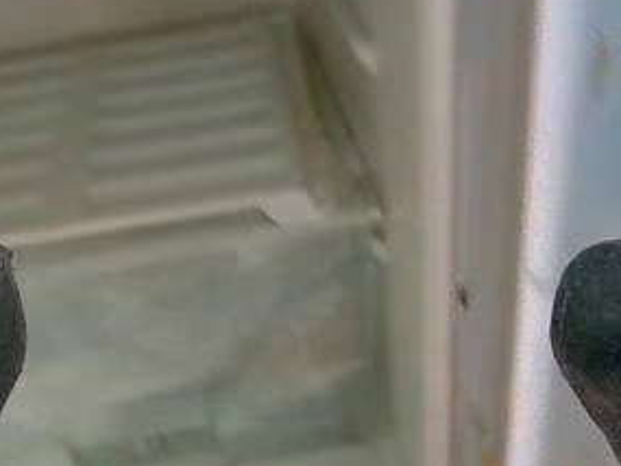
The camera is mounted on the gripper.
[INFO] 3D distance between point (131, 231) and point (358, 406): 232 millimetres.
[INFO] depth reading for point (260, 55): 650 millimetres.
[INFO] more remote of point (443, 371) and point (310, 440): Point (310, 440).
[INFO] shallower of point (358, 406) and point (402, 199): Point (402, 199).
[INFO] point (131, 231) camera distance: 518 millimetres.
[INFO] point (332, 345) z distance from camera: 606 millimetres.
